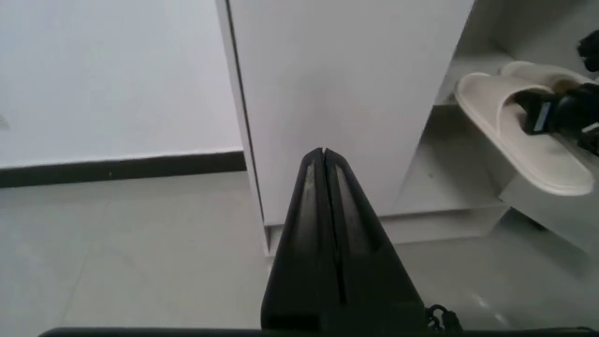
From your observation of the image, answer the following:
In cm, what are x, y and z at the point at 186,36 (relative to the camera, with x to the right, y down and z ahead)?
(-17.7, -21.4, 48.7)

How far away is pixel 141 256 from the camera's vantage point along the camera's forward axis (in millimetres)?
586

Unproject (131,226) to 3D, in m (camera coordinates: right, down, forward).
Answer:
(-0.339, 0.114, 0.620)

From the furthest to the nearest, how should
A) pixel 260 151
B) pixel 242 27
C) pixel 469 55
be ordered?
pixel 469 55 → pixel 260 151 → pixel 242 27

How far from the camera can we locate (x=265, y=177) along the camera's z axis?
40.1 cm

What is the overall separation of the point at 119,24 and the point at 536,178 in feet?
1.902

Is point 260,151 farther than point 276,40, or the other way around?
point 260,151

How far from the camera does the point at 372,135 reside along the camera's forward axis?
1.209 feet

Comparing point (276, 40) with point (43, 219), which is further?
point (43, 219)

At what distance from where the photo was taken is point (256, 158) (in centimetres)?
37.5

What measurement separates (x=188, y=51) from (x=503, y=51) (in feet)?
1.677

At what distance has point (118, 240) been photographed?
60.3cm

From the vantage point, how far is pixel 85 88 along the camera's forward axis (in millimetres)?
534

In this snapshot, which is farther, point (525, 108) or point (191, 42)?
point (191, 42)

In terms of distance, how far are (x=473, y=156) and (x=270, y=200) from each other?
0.397 meters

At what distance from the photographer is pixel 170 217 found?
24.95 inches

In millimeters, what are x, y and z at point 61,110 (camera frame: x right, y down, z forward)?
(-434, -108, 558)

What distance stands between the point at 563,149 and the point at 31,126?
817 millimetres

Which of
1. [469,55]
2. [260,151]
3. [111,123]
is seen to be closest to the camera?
[260,151]

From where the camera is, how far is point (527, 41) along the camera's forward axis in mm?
446

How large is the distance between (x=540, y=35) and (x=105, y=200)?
2.717 feet

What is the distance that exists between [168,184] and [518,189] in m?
0.666

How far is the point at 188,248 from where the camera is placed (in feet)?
1.954
